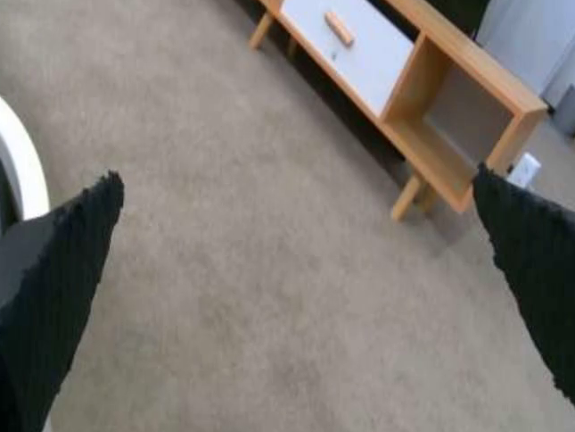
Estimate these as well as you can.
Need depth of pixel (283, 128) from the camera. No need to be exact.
The depth is 131 cm.
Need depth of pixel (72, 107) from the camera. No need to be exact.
The depth is 91 cm.
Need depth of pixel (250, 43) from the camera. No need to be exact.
The depth is 159 cm.
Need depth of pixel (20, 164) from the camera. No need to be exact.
The depth is 17 cm.
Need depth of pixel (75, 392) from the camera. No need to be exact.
The depth is 58 cm.
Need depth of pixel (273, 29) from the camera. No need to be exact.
The depth is 182 cm.
